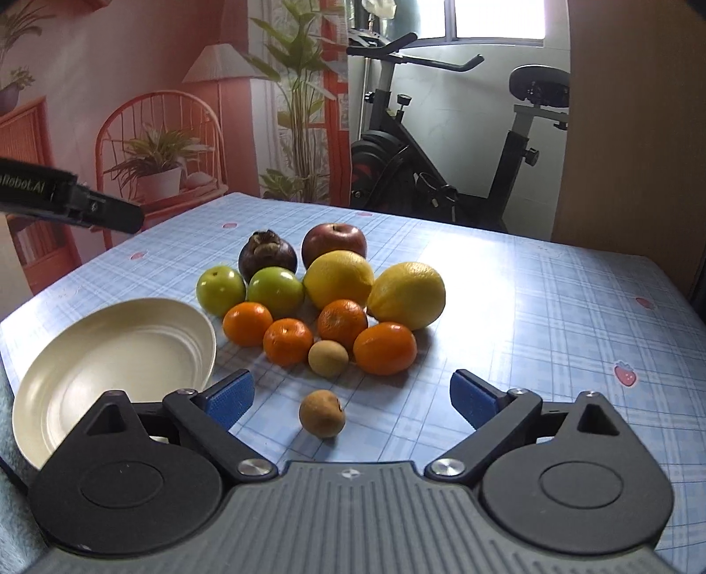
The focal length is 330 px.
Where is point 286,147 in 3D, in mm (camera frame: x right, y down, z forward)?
(-216, -496, 1046)

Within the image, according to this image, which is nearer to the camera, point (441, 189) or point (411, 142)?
point (441, 189)

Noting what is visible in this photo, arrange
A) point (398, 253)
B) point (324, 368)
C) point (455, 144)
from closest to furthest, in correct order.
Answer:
point (324, 368) < point (398, 253) < point (455, 144)

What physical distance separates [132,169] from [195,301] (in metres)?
0.734

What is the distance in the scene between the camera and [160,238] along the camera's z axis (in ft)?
1.597

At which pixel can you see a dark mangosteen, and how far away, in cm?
(267, 256), 29.8 cm

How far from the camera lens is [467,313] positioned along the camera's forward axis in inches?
11.37

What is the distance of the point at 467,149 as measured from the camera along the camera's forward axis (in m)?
1.221

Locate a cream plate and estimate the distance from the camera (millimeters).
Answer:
(110, 353), 240 millimeters

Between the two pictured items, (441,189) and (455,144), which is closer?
(441,189)

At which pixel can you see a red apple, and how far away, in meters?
[333, 240], 0.309 meters

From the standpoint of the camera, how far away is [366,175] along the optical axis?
1298 mm

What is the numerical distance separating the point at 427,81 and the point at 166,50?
3.464 feet

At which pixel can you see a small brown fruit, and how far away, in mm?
(328, 359), 219 mm

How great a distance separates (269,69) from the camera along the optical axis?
0.876m

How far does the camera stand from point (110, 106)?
62.5 cm

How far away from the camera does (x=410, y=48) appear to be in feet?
3.861

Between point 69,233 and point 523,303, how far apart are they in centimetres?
106.4

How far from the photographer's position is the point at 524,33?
90.8 centimetres

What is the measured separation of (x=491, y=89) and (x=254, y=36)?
886 millimetres

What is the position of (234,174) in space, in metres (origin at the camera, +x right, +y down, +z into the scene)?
(-0.370, -0.381, 0.980)
